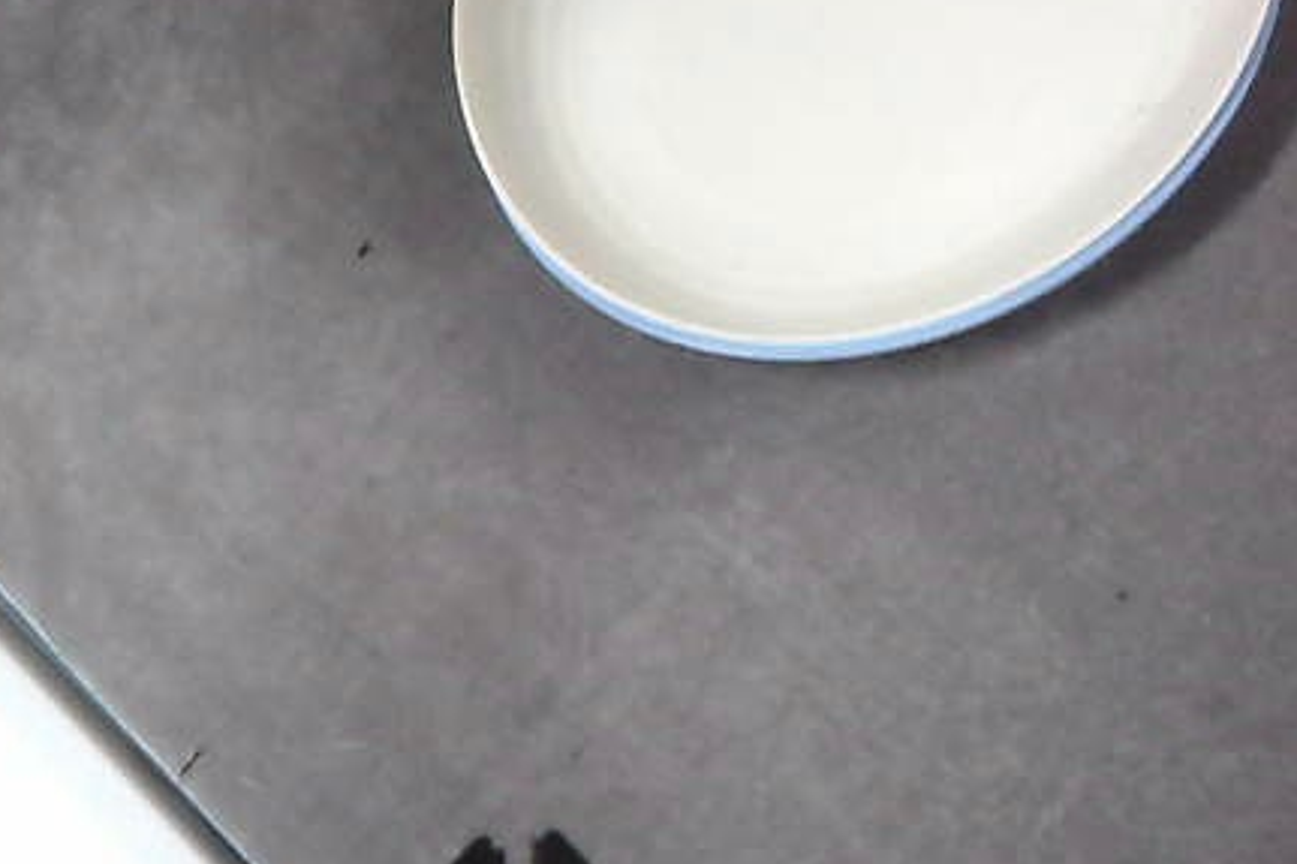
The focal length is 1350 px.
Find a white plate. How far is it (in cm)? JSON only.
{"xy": [862, 49], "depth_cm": 35.5}
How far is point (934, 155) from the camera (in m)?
0.339
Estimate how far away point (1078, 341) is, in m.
0.321
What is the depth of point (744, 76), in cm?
36.5
